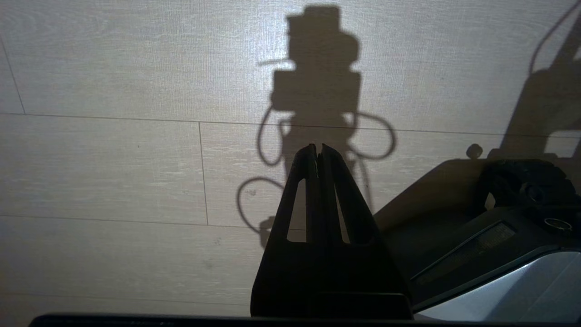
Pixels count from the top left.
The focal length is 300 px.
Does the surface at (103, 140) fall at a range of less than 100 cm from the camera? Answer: yep
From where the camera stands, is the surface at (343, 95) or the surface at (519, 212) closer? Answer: the surface at (519, 212)
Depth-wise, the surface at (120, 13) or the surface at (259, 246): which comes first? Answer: the surface at (120, 13)
